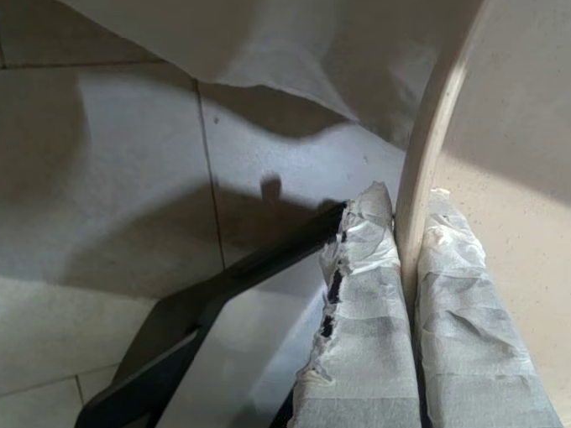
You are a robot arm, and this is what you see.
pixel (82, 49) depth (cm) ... 59.7
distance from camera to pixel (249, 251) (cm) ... 68.5
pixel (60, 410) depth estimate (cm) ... 63.5
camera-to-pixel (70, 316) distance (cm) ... 62.7
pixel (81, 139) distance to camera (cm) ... 60.7
